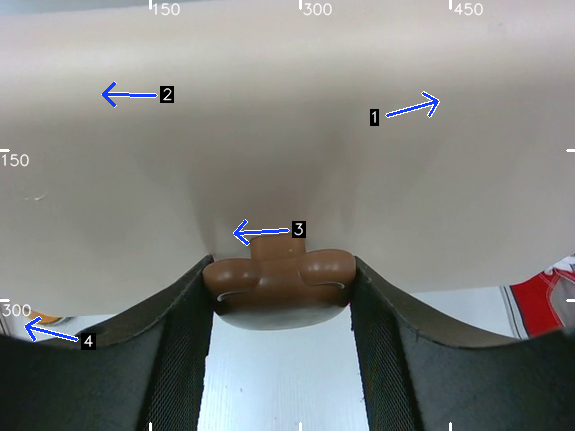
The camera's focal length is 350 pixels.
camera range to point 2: 3.3 inches
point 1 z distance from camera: 3.5 inches
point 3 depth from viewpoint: 5.1 inches
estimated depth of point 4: 20.2 inches
